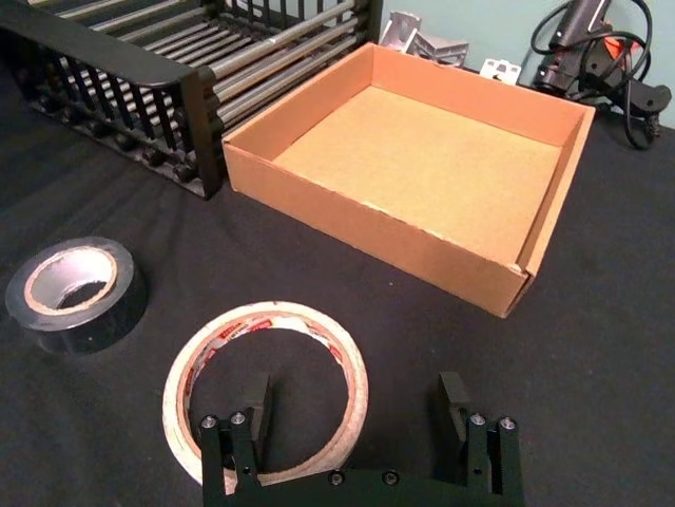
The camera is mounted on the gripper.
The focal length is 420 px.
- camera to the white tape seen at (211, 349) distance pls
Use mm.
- About 212mm
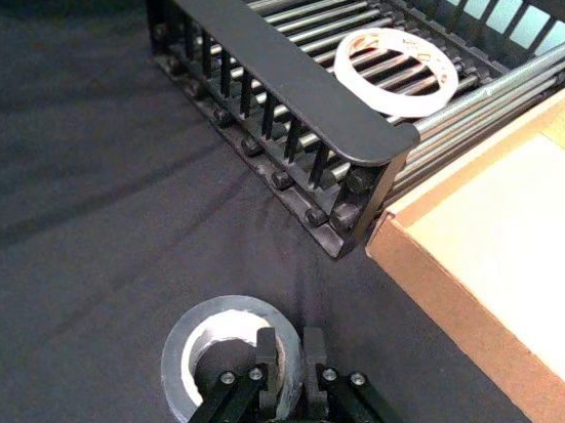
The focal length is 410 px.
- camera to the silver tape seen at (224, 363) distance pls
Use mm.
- About 186mm
